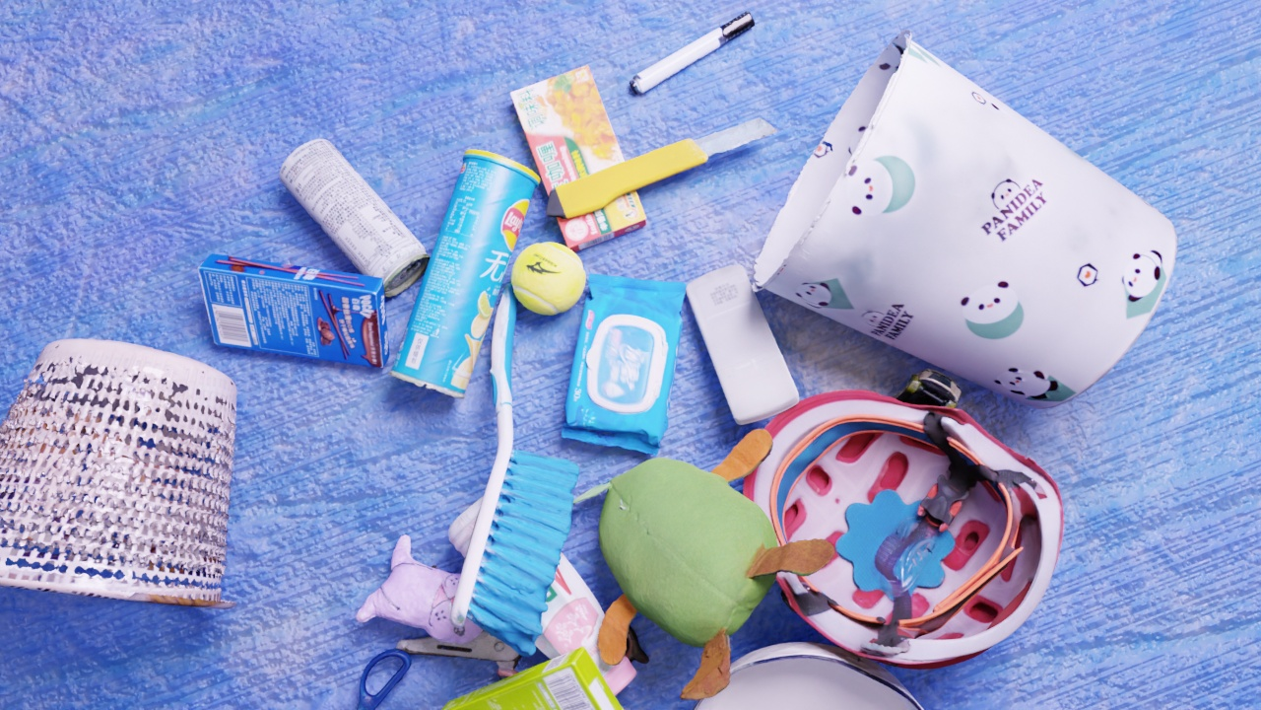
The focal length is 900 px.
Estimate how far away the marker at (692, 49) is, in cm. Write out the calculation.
Opposite edges: (631, 88), (752, 16)
Real size across the line of sight ≈ 13.0 cm
Apparent size = √((752 - 631)² + (88 - 16)²) = 141 px
Distance = focal length × real size / apparent size = 900 × 13.0 / 141 = 83.0 cm
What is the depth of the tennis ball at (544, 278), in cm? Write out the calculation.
Opposite edges: (510, 278), (586, 278)
Real size across the line of sight ≈ 6.8 cm
Apparent size = 586 - 510 = 76 px
Distance = focal length × real size / apparent size = 900 × 6.8 / 76 = 80.5 cm
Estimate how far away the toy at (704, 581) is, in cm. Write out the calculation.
Opposite edges: (605, 662), (831, 543)
Real size across the line of sight ≈ 20.2 cm
Apparent size = √((831 - 605)² + (662 - 543)²) = 255 px
Distance = focal length × real size / apparent size = 900 × 20.2 / 255 = 71.3 cm
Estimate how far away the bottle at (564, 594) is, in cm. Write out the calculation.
Opposite edges: (470, 504), (622, 688)
Real size across the line of sight ≈ 20.4 cm
Apparent size = √((622 - 470)² + (688 - 504)²) = 239 px
Distance = focal length × real size / apparent size = 900 × 20.4 / 239 = 76.8 cm
